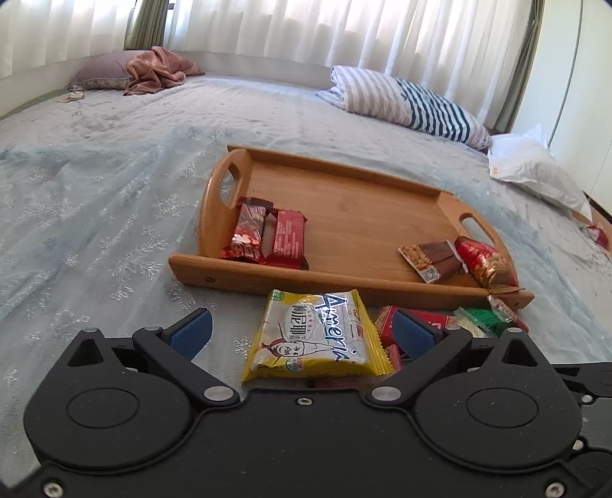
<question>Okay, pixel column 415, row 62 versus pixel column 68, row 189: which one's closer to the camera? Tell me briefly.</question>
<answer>pixel column 68, row 189</answer>
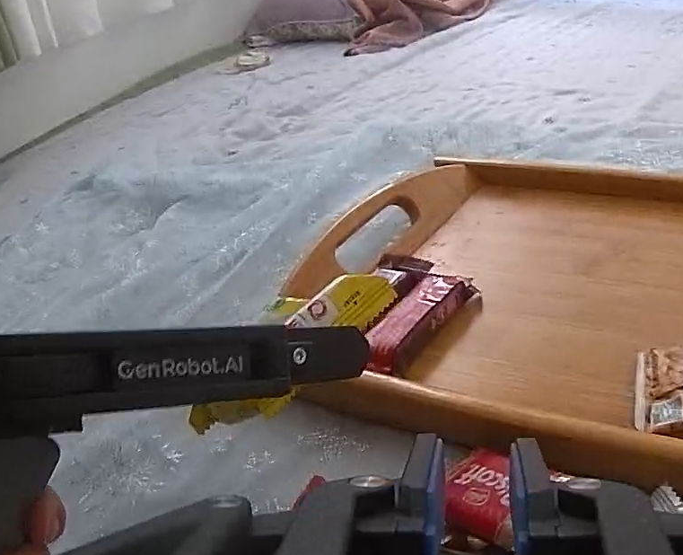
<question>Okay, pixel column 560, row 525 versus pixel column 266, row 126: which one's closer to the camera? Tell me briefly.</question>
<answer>pixel column 560, row 525</answer>
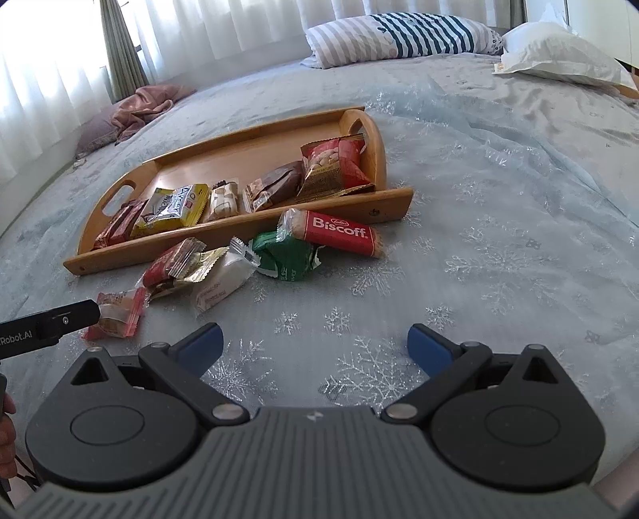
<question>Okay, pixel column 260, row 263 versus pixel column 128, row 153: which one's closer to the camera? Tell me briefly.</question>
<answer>pixel column 260, row 263</answer>
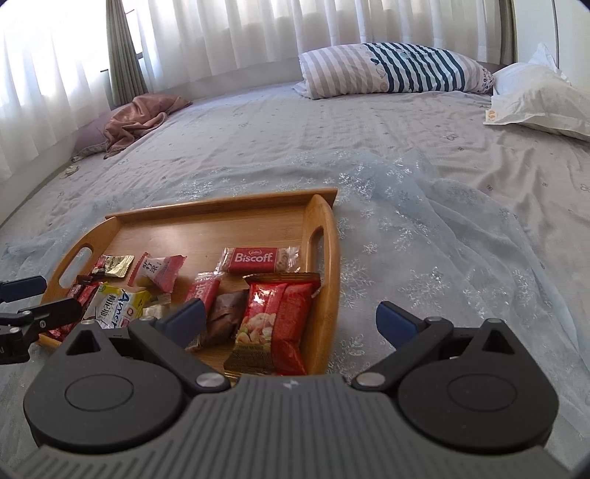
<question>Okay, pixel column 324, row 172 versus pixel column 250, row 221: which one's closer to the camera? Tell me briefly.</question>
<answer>pixel column 250, row 221</answer>
